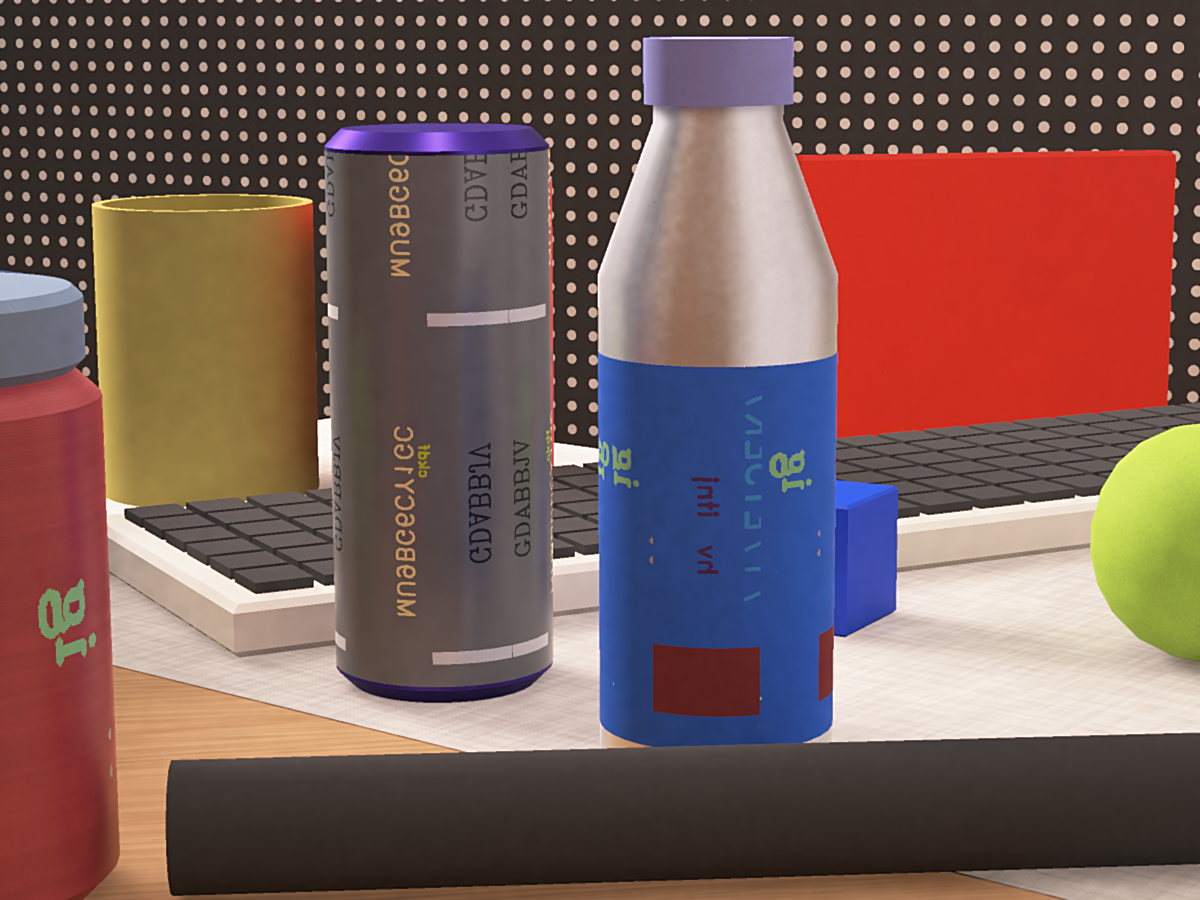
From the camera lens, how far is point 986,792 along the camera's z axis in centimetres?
46.7

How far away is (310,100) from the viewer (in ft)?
15.315

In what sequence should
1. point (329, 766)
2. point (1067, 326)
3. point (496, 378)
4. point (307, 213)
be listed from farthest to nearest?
point (1067, 326), point (307, 213), point (496, 378), point (329, 766)

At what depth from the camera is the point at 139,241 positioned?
81.6 cm

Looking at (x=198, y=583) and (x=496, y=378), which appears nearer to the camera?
(x=496, y=378)

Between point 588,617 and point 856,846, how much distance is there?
223 millimetres

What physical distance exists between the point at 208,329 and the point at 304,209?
5.3 cm

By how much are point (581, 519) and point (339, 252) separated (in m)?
0.163

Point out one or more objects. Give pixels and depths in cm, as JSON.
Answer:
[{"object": "bottle", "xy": [717, 417], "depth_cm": 49.4}, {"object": "mug", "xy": [206, 346], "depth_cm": 81.9}]

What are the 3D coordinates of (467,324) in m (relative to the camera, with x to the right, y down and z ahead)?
(-0.030, -0.029, 0.580)

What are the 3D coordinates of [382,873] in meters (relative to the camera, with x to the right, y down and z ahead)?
(-0.040, 0.077, 0.461)

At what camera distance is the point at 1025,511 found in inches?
29.56

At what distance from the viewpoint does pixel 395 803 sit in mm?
459

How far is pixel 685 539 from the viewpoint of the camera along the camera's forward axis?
500 mm

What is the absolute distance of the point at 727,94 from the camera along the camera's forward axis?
1.617 feet

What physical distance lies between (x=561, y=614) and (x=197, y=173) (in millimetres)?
4224

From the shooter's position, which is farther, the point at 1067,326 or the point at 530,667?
the point at 1067,326

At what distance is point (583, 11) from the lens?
14.451 ft
